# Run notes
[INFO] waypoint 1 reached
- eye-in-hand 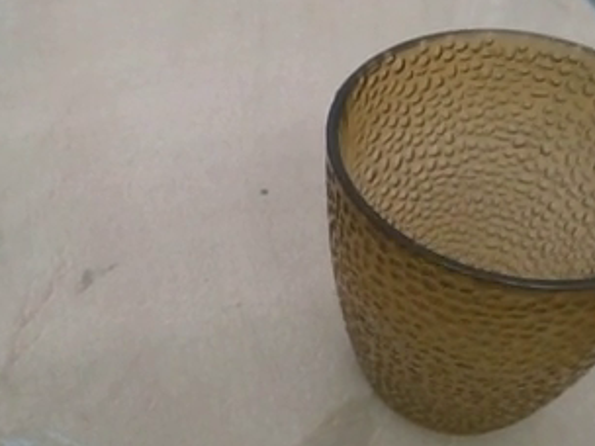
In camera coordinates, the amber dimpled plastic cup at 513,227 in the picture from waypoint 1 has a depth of 21 centimetres.
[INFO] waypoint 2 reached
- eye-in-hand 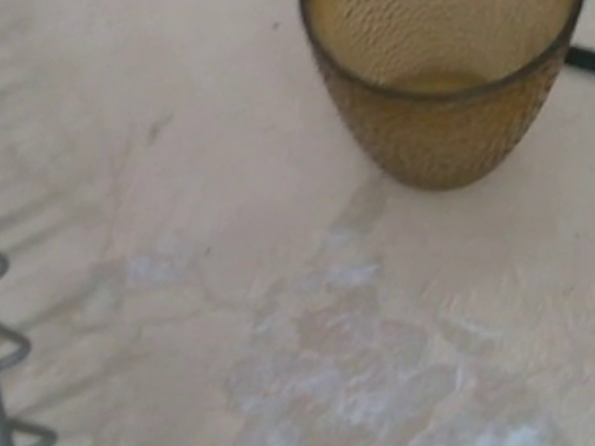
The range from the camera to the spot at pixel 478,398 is 24 centimetres.
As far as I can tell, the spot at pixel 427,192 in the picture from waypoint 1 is 20 centimetres from the camera.
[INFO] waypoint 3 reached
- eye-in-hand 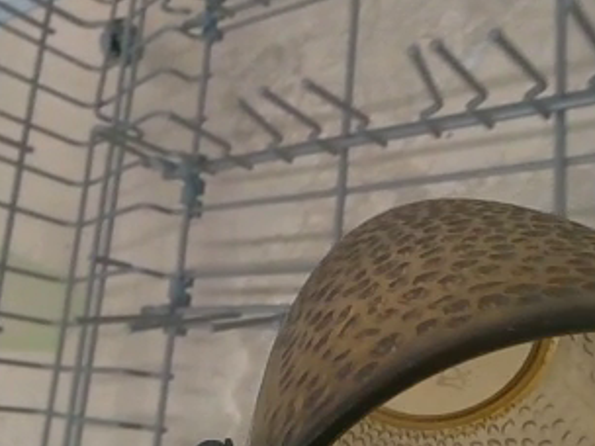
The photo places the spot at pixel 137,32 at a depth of 57 centimetres.
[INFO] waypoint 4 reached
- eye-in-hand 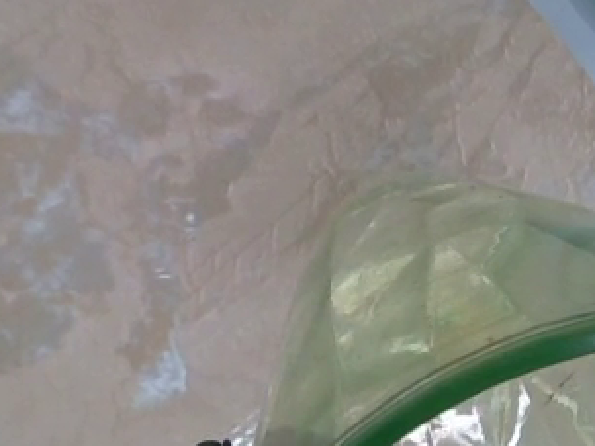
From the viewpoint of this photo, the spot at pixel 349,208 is 26 centimetres away.
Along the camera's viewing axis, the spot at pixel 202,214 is 26 centimetres out.
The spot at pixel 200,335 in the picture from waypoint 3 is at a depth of 47 centimetres.
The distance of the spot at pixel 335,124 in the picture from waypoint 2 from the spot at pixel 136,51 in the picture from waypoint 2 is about 9 centimetres.
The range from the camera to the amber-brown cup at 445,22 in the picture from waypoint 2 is 26 centimetres.
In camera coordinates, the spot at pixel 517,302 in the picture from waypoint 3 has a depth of 7 centimetres.
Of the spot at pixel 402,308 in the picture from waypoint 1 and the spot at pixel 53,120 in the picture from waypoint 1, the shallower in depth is the spot at pixel 402,308 in the picture from waypoint 1.
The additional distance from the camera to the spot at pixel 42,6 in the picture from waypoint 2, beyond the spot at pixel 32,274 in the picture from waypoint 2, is 5 centimetres.
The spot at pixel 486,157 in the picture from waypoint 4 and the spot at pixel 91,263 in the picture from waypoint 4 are 14 centimetres apart.
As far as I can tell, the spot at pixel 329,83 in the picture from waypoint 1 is 29 centimetres from the camera.
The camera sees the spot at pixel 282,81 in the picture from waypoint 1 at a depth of 29 centimetres.
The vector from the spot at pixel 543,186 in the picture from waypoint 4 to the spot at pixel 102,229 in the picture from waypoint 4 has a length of 15 centimetres.
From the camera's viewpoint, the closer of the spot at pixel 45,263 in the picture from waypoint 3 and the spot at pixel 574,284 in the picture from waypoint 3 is the spot at pixel 574,284 in the picture from waypoint 3.
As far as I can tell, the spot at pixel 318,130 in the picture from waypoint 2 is 28 centimetres from the camera.
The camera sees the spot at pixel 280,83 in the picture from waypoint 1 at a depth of 29 centimetres.
